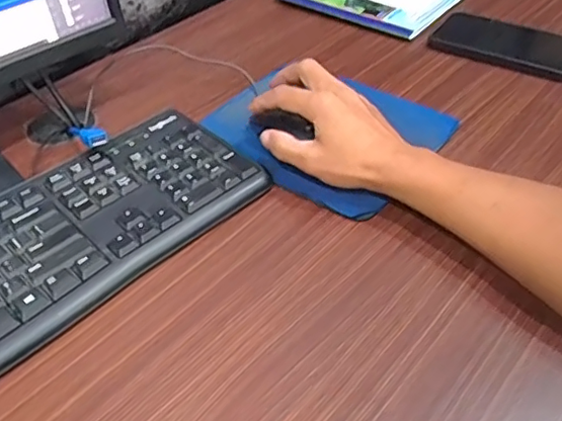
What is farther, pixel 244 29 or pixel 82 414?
pixel 244 29

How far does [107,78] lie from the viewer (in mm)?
613

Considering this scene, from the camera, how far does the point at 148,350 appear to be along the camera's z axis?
389 millimetres

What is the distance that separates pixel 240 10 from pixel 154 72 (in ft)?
0.805

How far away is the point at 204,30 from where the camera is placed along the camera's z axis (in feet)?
2.714

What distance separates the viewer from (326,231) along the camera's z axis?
456 millimetres

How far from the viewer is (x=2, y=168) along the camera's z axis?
53.2 centimetres

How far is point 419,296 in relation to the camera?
408 mm

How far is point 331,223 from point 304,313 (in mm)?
90

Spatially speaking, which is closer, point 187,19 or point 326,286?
point 326,286

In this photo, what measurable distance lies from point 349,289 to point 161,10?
0.520 metres

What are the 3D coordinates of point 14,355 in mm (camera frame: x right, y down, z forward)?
(-174, 95, 380)

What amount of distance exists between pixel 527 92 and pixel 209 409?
47.7 cm

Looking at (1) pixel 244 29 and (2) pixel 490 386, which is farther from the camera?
(1) pixel 244 29

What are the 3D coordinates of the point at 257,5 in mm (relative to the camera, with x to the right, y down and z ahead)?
(-32, -284, 801)

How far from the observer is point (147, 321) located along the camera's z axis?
1.319ft

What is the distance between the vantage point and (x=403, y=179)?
0.434 metres

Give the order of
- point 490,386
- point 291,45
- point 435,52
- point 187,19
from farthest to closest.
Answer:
point 187,19 → point 291,45 → point 435,52 → point 490,386

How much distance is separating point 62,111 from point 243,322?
0.313 m

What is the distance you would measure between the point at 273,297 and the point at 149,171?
16.3 centimetres

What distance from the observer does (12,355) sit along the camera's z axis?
37.9 cm

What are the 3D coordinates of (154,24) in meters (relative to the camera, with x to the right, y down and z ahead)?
(-0.167, -0.246, 0.771)

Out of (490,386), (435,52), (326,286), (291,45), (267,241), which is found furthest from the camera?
(291,45)
